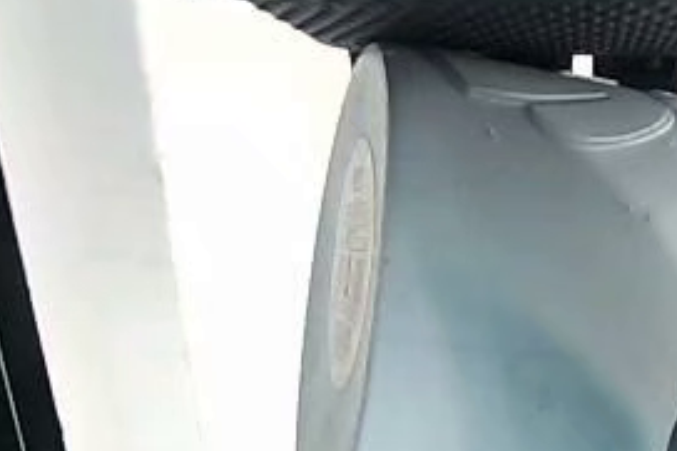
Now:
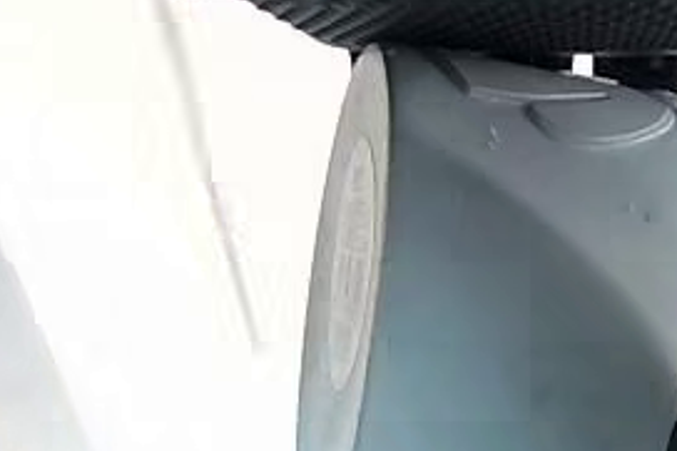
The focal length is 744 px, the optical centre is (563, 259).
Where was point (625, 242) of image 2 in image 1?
moved
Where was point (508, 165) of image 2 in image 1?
moved
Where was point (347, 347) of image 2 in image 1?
on the gripper
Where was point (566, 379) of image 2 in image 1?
moved
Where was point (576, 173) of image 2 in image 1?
moved
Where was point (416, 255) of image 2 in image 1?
moved
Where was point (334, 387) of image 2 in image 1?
on the gripper
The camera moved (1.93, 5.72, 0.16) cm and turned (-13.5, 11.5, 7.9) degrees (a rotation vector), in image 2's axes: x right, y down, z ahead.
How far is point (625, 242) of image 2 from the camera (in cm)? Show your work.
Same point in image 1: it moved, so can't triangulate
Estimated depth ≈ 8.9 cm
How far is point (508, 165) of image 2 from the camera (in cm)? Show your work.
Same point in image 1: it moved, so can't triangulate
Estimated depth ≈ 8.9 cm
